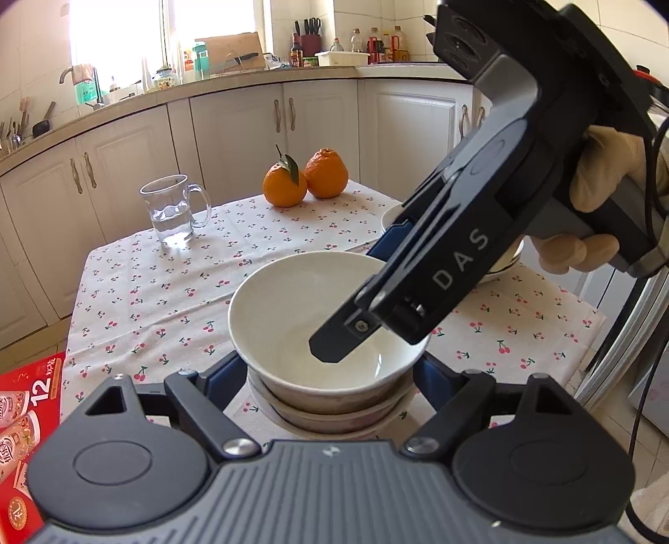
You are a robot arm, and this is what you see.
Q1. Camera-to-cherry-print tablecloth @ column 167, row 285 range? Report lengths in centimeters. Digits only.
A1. 36.2

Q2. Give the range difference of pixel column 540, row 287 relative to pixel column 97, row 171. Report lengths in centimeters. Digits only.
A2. -52.6

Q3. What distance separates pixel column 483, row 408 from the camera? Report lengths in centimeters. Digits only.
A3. 7.7

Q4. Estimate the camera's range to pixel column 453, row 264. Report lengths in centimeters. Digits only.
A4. 8.3

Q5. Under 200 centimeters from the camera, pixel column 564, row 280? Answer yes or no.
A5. yes

